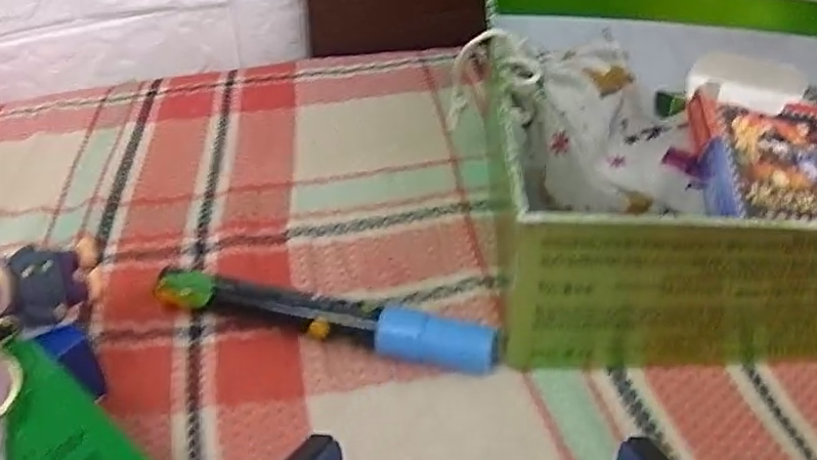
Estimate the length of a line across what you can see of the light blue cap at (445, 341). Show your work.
Physical size: about 4.3 cm
Opposite edges: (376, 328), (496, 352)
Size in pixels = sqrt((496 - 376)^2 + (352 - 328)^2) = 122 px
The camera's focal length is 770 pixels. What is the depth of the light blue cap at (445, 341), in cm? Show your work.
Depth = focal length * physical size / size in pixels = 770 * 4.3 / 122 = 27.1 cm
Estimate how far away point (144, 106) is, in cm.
41.9
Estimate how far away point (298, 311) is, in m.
0.275
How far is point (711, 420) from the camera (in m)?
0.255
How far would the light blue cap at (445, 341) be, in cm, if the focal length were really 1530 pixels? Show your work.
Depth = focal length * physical size / size in pixels = 1530 * 4.3 / 122 = 53.9 cm
